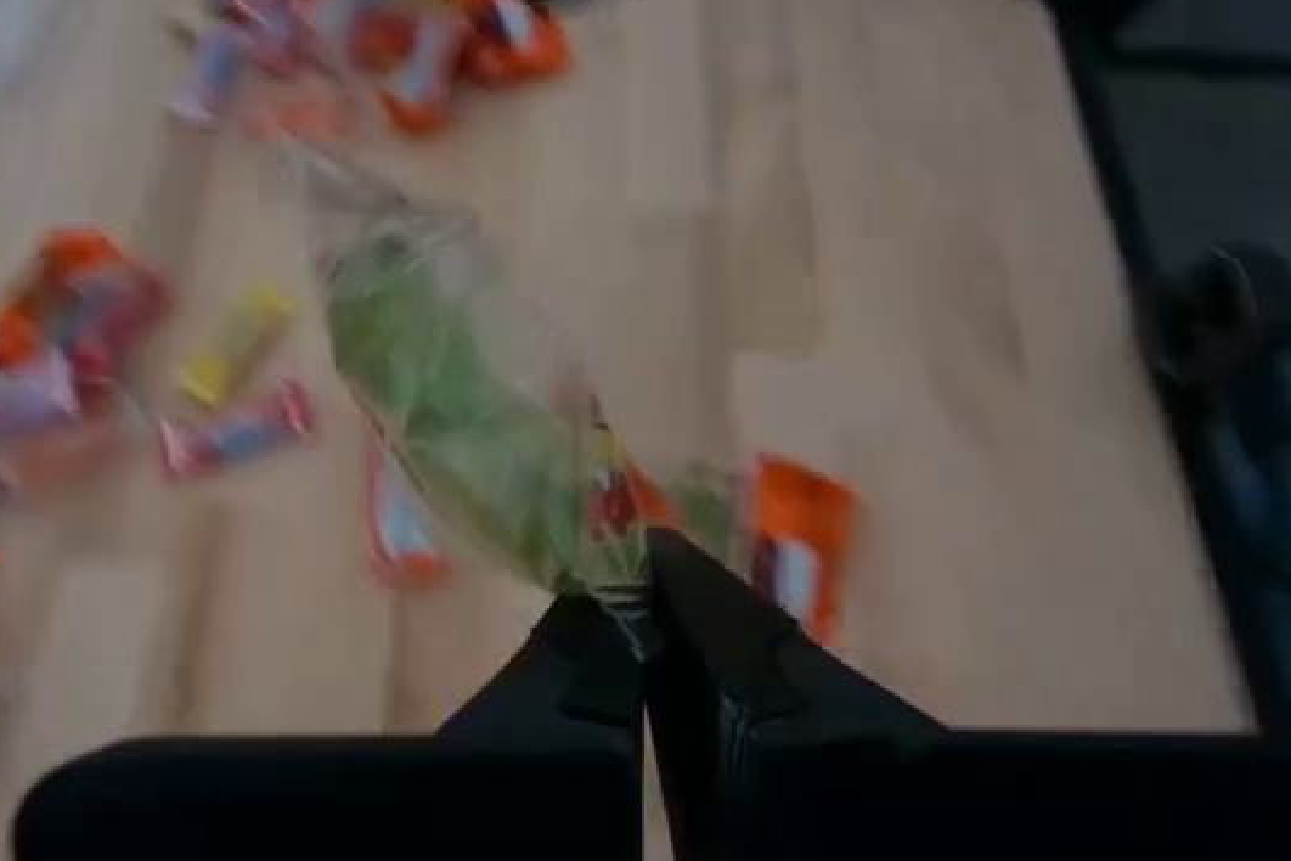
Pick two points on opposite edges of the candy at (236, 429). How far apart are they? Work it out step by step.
Real size ≈ 6.0 cm
Edges: (163, 454), (306, 406)
Size in the image = √((306 − 163)² + (454 − 406)²) = 151 px
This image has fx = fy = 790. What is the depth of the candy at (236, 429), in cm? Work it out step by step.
Depth = focal length × real size / size in the image = 790 × 6.0 / 151 = 31.4 cm
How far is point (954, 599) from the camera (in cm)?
31.7
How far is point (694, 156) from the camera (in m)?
0.396
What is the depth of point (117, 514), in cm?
31.8
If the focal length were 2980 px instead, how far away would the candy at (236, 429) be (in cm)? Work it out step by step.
Depth = focal length × real size / size in the image = 2980 × 6.0 / 151 = 118.4 cm
